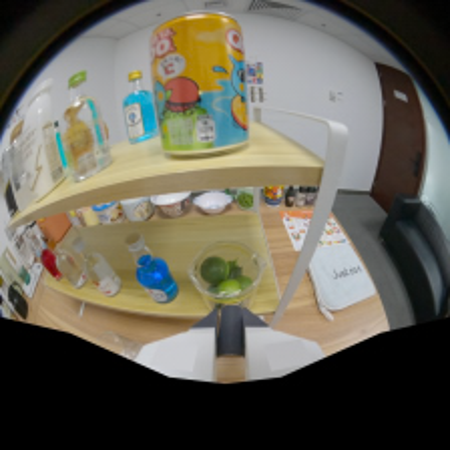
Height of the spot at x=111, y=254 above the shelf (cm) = 0.0
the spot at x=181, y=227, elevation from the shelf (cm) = 0.0
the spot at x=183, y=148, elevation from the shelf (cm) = 17.8
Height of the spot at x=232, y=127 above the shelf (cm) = 18.6
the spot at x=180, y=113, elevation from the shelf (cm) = 19.7
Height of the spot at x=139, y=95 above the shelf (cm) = 22.8
